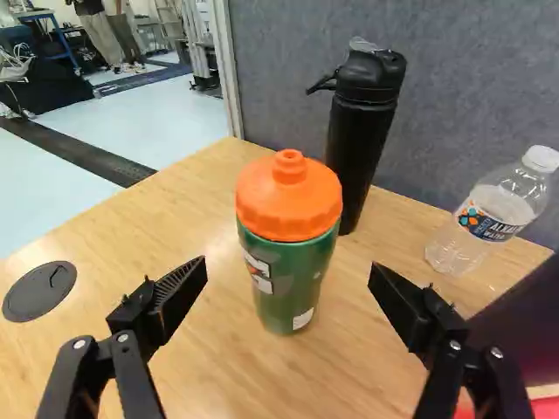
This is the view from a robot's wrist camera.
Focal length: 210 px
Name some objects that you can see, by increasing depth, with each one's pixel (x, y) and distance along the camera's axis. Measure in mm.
1. green orange sports bottle: [288, 203]; 112 mm
2. black water bottle: [367, 86]; 203 mm
3. clear plastic water bottle: [504, 201]; 212 mm

